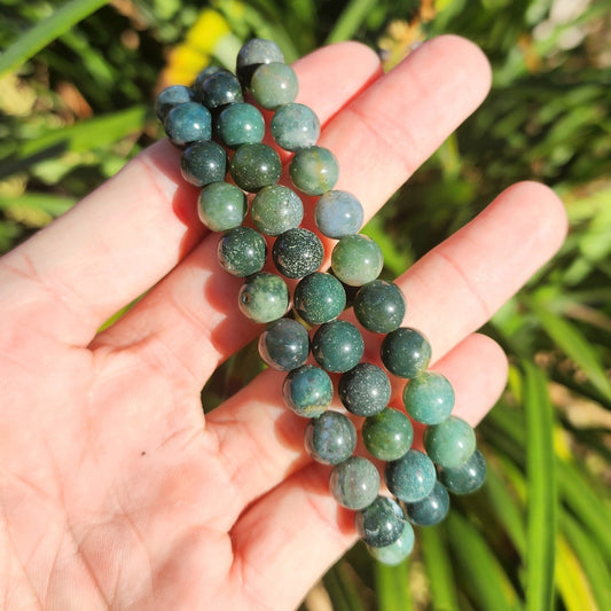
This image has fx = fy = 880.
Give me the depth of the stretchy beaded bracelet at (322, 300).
13.5 centimetres

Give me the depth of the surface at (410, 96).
15.4 centimetres

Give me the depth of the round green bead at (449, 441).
13.9 centimetres

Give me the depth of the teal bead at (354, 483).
13.4 centimetres

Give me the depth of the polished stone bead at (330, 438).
13.3 centimetres

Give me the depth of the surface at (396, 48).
18.2 centimetres

